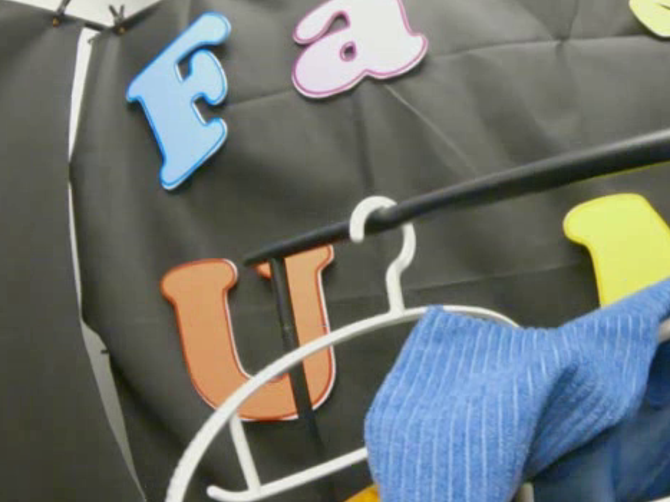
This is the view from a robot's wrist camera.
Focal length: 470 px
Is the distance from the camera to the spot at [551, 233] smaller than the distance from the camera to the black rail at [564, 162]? Nope.
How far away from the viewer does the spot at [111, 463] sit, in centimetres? 62.8
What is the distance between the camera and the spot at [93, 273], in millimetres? 753
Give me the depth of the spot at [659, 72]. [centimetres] 48.9
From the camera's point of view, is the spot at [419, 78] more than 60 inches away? Nope.
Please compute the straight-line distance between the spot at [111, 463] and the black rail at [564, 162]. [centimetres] 79.3
